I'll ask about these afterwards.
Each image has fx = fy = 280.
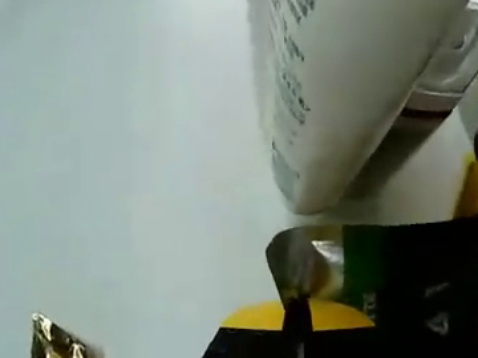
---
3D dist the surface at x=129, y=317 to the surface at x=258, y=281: 3 inches.
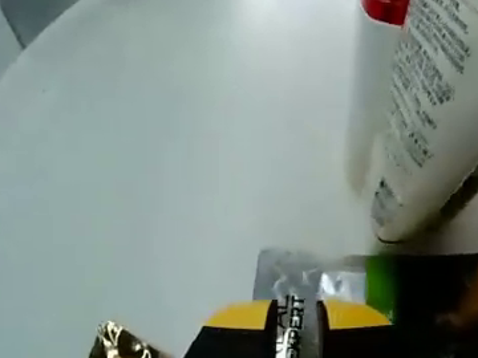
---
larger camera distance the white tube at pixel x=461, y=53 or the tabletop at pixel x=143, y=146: The tabletop.
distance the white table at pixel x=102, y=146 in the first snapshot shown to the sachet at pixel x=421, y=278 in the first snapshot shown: 8 inches.
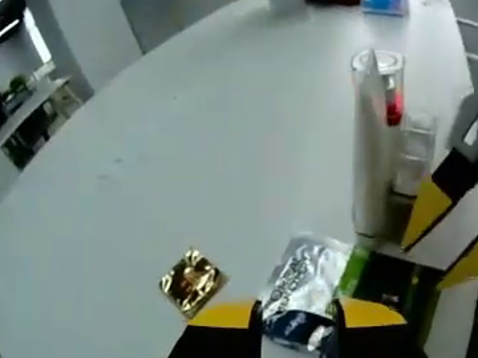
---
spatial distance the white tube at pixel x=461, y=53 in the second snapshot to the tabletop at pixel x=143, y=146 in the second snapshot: 9 inches.
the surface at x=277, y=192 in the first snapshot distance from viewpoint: 6 inches.
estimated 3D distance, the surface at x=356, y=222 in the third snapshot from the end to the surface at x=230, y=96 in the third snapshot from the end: 4 inches.
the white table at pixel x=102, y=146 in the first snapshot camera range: 7 inches.
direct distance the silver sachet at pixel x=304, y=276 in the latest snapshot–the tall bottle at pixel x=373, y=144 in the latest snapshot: 6 inches.
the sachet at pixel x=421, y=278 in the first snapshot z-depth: 5 inches.
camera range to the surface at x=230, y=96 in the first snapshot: 7 inches.
